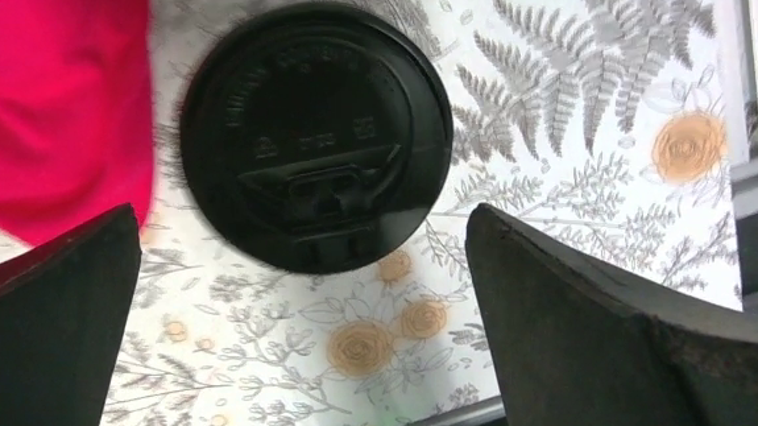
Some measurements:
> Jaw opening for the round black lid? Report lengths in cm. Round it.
About 8cm, judging by the image.
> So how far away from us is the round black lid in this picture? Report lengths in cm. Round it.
It's roughly 17cm from the lens.
